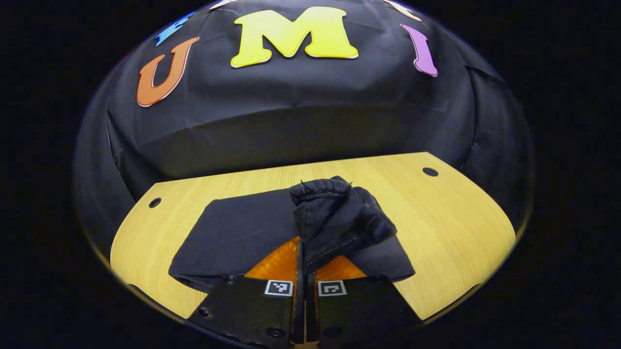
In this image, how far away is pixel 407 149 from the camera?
1.621 feet

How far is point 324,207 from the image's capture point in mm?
140

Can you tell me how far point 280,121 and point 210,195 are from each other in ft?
1.000

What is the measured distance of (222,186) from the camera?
1.331 feet

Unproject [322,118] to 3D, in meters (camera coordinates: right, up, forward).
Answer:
(0.038, 0.185, 0.399)

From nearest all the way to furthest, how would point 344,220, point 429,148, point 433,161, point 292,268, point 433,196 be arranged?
point 292,268
point 344,220
point 433,196
point 433,161
point 429,148

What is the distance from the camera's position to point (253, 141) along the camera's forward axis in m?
0.418

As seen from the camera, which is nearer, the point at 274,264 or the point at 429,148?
the point at 274,264

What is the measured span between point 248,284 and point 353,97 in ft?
1.548

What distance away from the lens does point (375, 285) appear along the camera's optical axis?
6.2cm

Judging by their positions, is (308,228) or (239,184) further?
(239,184)

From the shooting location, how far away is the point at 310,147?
1.468ft

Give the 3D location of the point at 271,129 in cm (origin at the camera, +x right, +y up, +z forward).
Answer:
(-10.5, 15.3, 40.3)

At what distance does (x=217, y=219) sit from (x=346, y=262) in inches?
10.34

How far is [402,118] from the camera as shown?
0.420 m

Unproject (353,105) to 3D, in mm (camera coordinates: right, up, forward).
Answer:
(126, 231, 382)

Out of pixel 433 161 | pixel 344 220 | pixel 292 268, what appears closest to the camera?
pixel 292 268

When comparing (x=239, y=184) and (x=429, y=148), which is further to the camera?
(x=429, y=148)

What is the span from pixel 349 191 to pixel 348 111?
1.127 ft

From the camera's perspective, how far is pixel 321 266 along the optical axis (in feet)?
0.334

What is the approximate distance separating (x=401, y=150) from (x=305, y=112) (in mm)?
380

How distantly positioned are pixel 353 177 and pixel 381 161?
0.141m

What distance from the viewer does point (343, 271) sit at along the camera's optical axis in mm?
91
